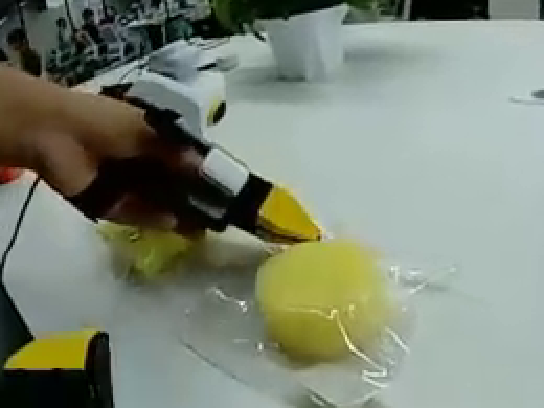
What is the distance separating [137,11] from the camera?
18.605 feet

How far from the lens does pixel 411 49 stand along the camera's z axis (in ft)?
2.80

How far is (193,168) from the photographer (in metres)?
0.31

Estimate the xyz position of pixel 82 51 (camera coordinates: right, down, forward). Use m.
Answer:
(-2.742, -1.978, 5.516)

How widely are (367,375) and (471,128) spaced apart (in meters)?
0.35

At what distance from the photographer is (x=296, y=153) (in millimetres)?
529

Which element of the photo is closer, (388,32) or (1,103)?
(1,103)

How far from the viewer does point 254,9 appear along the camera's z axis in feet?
2.49

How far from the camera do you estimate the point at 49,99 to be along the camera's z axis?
0.900 ft

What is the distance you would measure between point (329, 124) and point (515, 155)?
26.4cm

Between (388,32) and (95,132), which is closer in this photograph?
(95,132)

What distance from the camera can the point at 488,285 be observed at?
265 millimetres

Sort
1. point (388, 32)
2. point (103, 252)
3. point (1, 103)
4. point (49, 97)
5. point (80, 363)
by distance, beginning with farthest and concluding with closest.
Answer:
point (388, 32)
point (103, 252)
point (49, 97)
point (1, 103)
point (80, 363)

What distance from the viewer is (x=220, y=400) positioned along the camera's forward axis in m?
0.25

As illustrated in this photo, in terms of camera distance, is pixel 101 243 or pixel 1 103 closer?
pixel 1 103

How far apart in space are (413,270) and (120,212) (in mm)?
221

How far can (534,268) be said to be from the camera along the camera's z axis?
26.3 centimetres

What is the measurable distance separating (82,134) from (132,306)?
146 millimetres

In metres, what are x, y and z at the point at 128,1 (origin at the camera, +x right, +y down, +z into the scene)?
(-2.233, -2.824, 5.748)

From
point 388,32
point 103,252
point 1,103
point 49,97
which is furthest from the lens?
point 388,32

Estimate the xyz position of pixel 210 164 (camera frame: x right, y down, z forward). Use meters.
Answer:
(-0.044, -0.027, 0.307)

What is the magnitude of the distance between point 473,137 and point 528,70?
269 mm

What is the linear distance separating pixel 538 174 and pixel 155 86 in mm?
342
